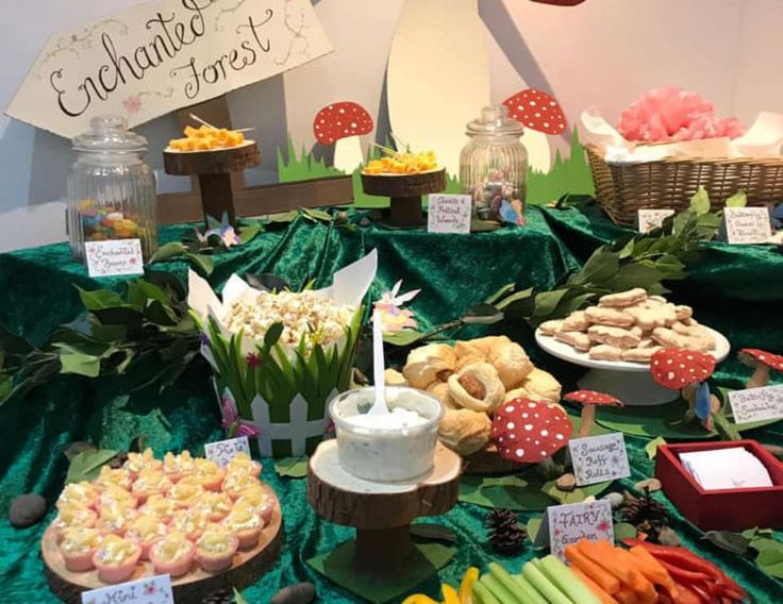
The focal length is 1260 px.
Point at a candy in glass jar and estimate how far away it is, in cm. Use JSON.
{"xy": [111, 188], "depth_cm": 196.1}
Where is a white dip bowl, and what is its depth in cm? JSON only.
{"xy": [386, 434], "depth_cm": 138.5}
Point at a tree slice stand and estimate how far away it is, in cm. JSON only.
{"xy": [179, 586], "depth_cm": 142.1}
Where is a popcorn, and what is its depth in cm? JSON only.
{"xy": [293, 317], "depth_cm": 176.6}
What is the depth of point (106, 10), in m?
2.133
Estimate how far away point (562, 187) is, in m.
2.457
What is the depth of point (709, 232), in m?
2.084
